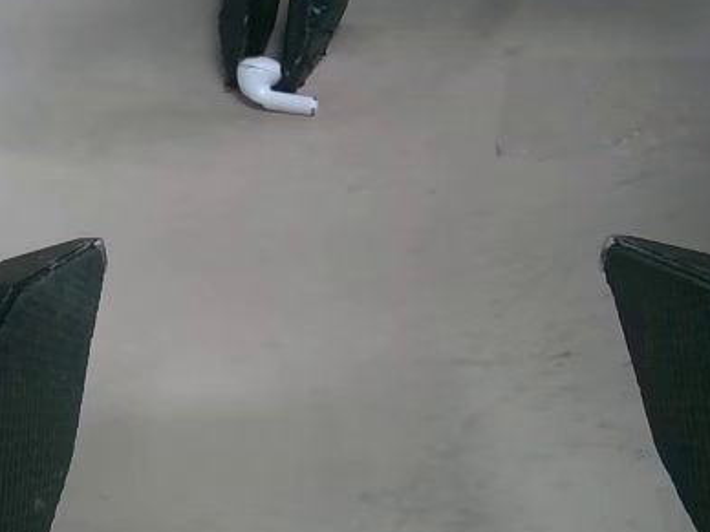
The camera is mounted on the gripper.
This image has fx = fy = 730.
Question: what depth is the earbud located at (258, 86) at
Roughly is fine. Don't use digits.
Answer: ten inches

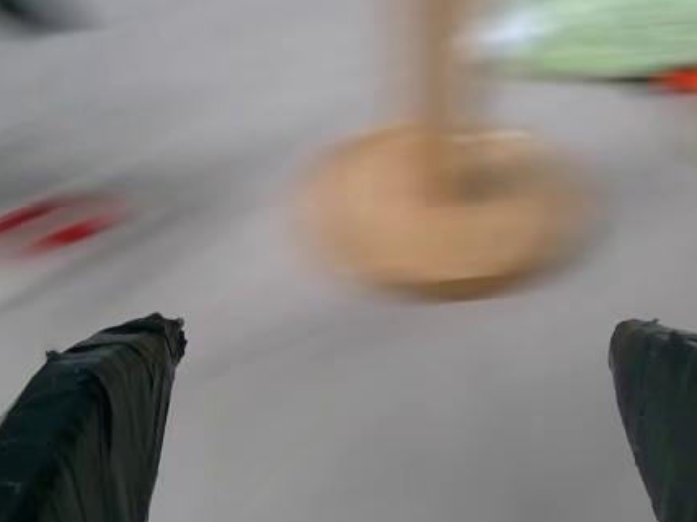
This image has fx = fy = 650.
Question: what depth is the spot at (674, 455) at
Roughly is fine. Don't use digits.
Answer: three inches

